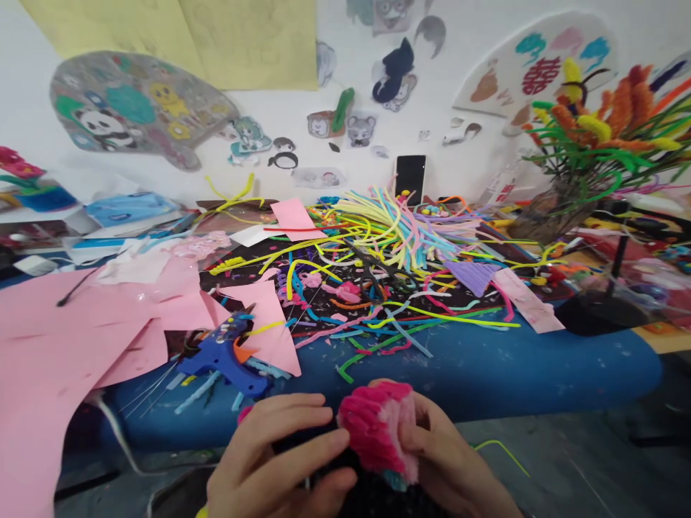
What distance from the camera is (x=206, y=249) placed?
410mm

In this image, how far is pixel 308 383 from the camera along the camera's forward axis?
255 millimetres

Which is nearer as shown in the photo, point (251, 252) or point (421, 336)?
point (421, 336)

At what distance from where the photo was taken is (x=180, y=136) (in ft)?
1.521

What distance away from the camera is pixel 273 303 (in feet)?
1.093

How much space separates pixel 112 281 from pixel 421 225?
0.553m

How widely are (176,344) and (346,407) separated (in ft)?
0.914

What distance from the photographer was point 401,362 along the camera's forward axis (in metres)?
0.282

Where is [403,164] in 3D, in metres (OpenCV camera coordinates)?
(0.143, -0.314, 0.586)

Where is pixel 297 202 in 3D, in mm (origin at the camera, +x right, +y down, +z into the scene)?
(-118, -181, 552)

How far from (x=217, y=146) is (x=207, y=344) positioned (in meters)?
0.531

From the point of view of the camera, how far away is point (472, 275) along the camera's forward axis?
1.256 feet

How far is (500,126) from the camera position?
558mm

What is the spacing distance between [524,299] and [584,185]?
322 mm

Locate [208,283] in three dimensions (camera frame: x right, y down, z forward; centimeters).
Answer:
(-23.9, 5.5, 38.6)

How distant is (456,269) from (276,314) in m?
0.310

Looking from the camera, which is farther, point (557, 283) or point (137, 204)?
point (137, 204)

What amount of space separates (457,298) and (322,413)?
0.998 feet

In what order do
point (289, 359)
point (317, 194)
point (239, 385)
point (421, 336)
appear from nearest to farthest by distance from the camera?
1. point (239, 385)
2. point (289, 359)
3. point (421, 336)
4. point (317, 194)

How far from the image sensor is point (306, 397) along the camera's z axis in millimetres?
150

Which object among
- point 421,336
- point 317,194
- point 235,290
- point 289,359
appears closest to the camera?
point 289,359

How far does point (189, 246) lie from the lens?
16.49 inches

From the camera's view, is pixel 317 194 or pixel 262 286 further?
pixel 317 194
